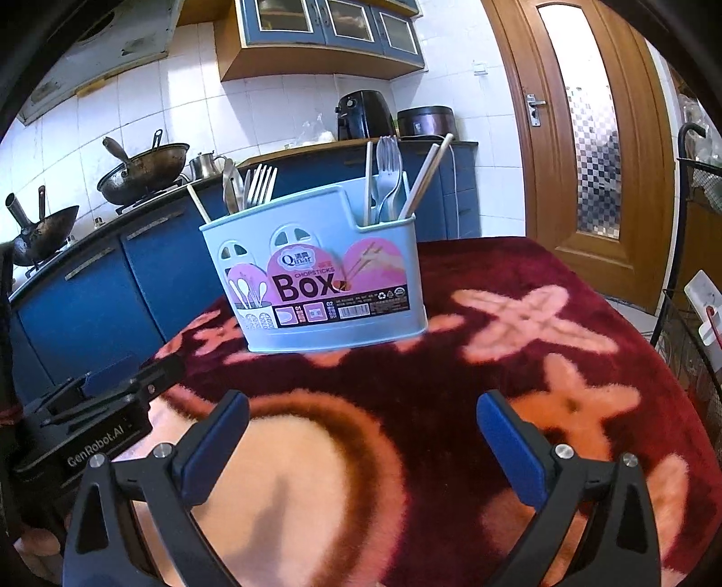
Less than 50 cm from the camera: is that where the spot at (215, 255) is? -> yep
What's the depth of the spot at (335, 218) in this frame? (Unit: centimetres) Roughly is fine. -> 20 cm
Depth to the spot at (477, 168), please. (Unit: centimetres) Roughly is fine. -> 132 cm
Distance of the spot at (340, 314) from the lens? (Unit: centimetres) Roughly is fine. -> 24 cm
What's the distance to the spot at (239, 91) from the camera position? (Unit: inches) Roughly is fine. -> 34 in
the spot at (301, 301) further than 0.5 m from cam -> nope
